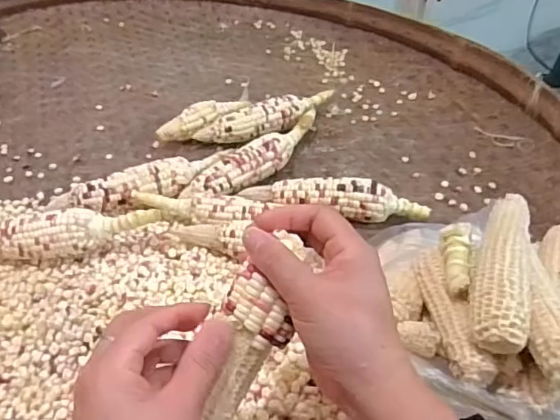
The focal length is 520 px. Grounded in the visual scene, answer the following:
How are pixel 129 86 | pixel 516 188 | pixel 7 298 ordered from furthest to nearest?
pixel 129 86
pixel 516 188
pixel 7 298

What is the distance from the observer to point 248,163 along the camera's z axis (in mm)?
661

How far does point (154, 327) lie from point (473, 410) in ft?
0.761

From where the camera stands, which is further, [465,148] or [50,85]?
[50,85]

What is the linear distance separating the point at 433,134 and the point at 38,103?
651 mm

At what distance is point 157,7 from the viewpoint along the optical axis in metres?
1.108

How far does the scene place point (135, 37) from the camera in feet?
3.464

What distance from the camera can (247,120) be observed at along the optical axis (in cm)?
74.2

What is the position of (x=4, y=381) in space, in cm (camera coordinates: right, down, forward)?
(-24.7, 15.4, 45.0)

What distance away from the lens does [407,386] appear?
277 mm

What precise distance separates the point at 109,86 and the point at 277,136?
1.226ft

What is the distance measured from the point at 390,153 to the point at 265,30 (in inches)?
18.47

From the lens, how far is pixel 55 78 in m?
0.922

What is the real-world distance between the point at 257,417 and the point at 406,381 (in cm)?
18.2

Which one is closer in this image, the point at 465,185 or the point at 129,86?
the point at 465,185

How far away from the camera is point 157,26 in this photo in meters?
1.094

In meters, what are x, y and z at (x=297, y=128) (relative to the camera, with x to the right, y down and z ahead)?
(0.025, -0.118, 0.746)

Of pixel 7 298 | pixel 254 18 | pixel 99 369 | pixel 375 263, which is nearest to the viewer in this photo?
pixel 99 369

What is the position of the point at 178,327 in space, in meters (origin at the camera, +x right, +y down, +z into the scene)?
(-0.064, 0.074, 0.323)

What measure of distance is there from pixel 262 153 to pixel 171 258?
0.193 metres

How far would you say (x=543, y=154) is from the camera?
735 millimetres

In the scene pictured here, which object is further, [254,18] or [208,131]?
[254,18]

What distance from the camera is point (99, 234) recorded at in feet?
1.810
